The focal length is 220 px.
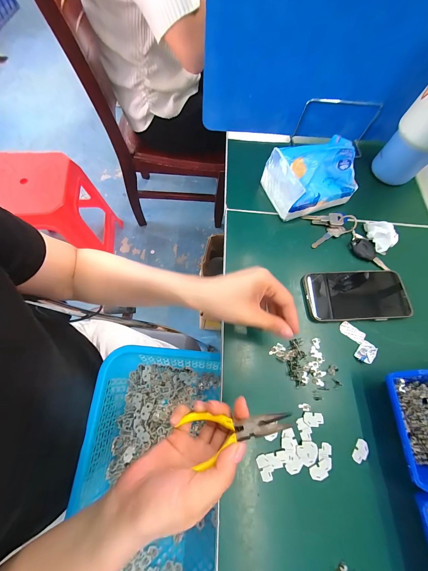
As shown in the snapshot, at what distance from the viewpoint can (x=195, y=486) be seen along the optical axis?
178 mm

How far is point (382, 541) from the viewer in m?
0.255

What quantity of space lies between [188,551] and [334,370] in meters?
0.349

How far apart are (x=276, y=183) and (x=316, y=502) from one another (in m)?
0.438

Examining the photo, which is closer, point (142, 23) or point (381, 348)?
point (381, 348)

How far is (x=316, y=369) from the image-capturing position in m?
0.311

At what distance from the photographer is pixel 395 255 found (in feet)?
1.306

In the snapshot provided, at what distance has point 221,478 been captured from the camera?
0.591ft

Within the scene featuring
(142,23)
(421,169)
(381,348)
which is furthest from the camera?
(142,23)

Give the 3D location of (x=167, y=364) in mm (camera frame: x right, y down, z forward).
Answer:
(-86, 143, 407)

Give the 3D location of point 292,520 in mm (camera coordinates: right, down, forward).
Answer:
(87, 261, 248)

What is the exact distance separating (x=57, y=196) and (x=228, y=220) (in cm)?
72.4

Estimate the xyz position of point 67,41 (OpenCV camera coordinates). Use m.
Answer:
(-0.346, -0.574, 0.526)

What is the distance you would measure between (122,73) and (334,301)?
81.3cm

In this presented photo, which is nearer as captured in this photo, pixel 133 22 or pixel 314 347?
pixel 314 347

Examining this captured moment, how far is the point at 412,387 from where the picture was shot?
302mm

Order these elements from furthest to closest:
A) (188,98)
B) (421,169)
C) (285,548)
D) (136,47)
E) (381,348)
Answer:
(188,98)
(136,47)
(421,169)
(381,348)
(285,548)

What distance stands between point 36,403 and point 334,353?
0.385 metres

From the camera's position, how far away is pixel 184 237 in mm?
1204

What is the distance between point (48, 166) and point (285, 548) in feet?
3.516

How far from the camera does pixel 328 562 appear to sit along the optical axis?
23.9 centimetres

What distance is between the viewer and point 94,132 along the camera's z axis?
145.8 cm

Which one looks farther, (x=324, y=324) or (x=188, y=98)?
(x=188, y=98)
